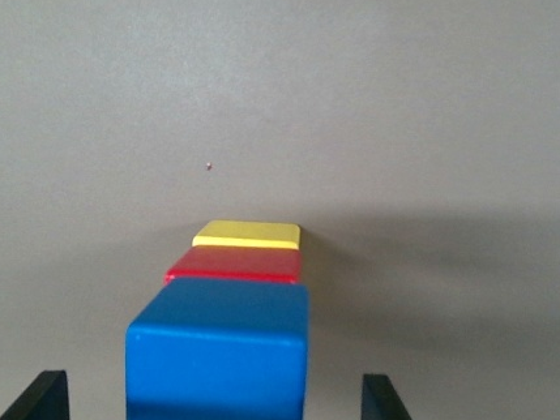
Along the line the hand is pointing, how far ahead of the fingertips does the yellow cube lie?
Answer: 89 mm
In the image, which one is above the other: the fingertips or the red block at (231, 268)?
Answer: The red block at (231, 268)
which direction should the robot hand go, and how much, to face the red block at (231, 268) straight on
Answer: Right by 3 mm, up by 35 mm
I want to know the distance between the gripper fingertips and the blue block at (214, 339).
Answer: 43 mm
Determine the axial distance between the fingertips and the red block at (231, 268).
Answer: 18 mm
